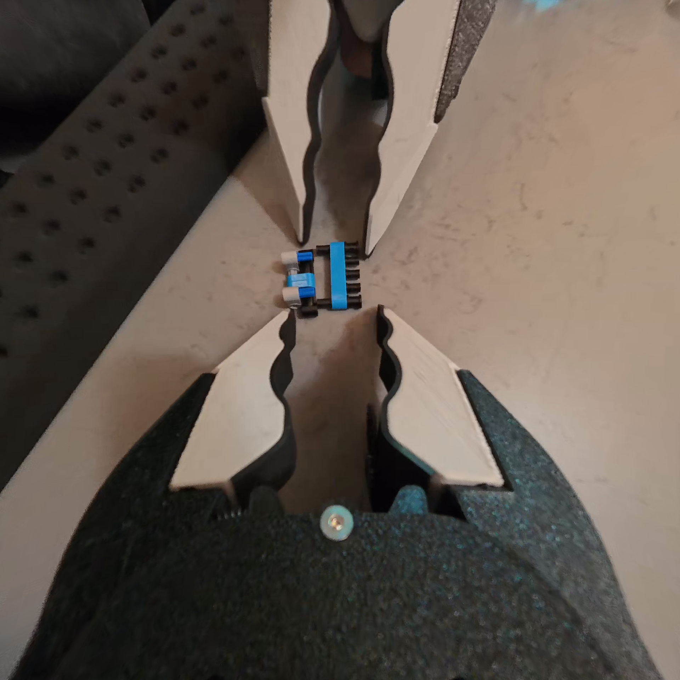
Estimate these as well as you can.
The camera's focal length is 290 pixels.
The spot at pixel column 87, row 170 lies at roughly 160 mm from the camera.
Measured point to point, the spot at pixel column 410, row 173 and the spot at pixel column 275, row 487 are 140 mm apart.
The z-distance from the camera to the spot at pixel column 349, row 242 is 167 mm.
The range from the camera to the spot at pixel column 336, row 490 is 134 mm.
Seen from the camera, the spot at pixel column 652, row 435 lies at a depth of 135 mm.
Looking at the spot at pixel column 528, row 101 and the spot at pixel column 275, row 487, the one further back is the spot at pixel column 528, row 101.
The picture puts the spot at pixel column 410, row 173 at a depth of 133 mm.
